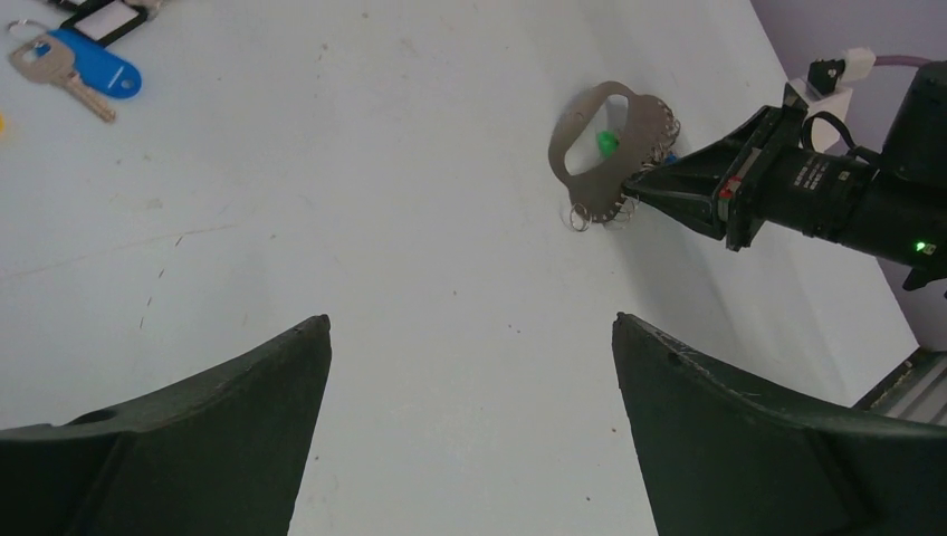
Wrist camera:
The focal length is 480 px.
What's the horizontal offset of the silver key at x=47, y=69 from the tool tip in this view? Measure in centimetres. Positive means right.
-22.3

How far are the fingers' ends from the blue-tagged key at x=109, y=75? Measure in centimetres.
25.8

How deep is the silver key at x=47, y=69 relative to the fingertips, in the gripper's pointing direction? Measure in centimetres.
15.9

